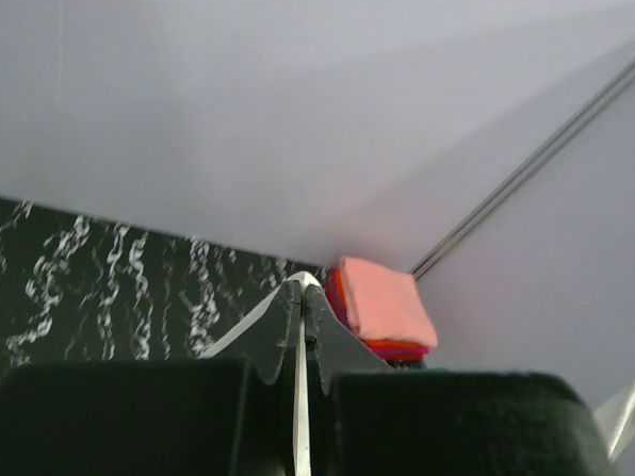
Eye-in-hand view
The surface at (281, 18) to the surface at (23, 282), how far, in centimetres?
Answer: 58.0
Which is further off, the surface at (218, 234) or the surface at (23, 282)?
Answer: surface at (218, 234)
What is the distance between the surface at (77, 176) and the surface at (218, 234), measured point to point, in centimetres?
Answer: 31.1
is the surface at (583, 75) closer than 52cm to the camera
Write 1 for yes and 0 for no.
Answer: 0
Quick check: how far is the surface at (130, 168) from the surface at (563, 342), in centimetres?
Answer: 94.1
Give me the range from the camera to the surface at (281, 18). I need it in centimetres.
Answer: 61.9
